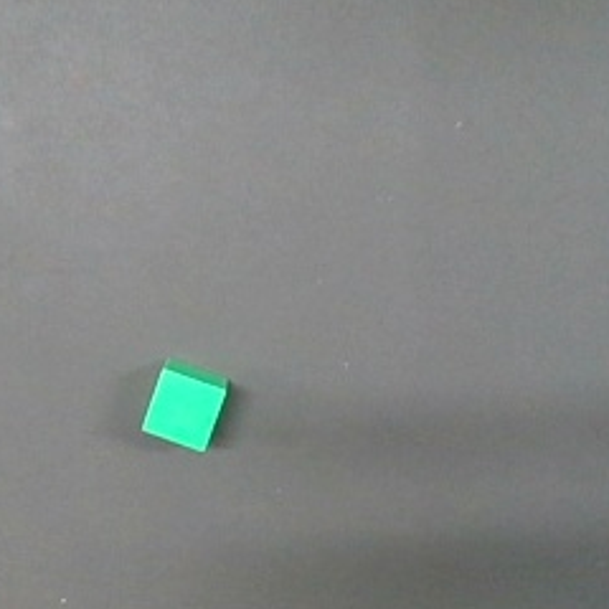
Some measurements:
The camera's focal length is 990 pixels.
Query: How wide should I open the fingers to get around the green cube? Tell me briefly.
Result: 3.5 centimetres wide.
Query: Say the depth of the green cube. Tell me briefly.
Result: Roughly 51.0 centimetres.
